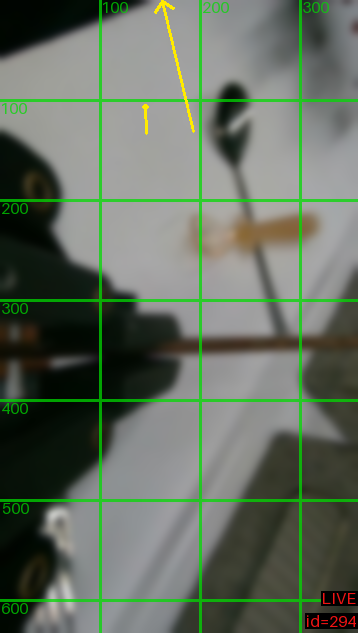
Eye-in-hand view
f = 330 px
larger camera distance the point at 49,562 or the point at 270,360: point at 270,360
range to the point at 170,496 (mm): 173
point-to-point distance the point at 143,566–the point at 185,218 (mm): 194
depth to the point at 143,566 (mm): 159
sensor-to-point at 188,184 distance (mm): 214
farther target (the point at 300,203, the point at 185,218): point at 300,203
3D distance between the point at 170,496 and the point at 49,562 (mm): 128
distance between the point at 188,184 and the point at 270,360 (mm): 131
